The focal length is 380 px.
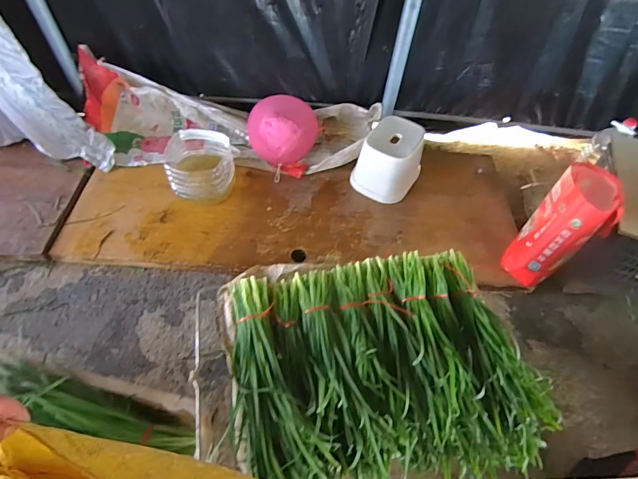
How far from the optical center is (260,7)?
1.398m

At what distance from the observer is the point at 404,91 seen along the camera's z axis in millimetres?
1654

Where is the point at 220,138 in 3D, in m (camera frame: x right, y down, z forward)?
(-0.400, -0.409, 1.523)

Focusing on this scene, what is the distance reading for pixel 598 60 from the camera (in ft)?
4.876

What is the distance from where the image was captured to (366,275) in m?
0.969

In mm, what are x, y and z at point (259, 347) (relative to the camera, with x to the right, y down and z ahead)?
(-135, 246, 858)

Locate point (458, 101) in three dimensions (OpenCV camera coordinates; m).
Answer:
(0.630, -0.624, 1.700)

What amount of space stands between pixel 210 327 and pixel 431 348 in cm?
79.4

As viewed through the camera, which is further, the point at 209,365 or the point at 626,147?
the point at 626,147

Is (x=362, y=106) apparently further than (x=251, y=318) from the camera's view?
Yes

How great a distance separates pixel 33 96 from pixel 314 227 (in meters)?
1.223

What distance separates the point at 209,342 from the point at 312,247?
1.655 ft

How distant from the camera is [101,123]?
169.2cm

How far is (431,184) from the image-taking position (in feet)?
5.439

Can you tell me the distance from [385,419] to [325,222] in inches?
35.74

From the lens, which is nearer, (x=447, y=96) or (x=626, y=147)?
(x=626, y=147)

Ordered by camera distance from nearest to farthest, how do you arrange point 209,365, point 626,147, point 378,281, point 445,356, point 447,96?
point 445,356, point 378,281, point 209,365, point 626,147, point 447,96

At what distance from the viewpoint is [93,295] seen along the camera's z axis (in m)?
1.365

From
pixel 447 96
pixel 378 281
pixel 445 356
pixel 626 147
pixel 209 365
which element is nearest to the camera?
pixel 445 356

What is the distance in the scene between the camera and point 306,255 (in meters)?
1.442

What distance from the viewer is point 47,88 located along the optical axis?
151.7 cm

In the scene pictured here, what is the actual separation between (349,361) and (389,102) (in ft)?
4.076

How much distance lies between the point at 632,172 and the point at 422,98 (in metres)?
0.839
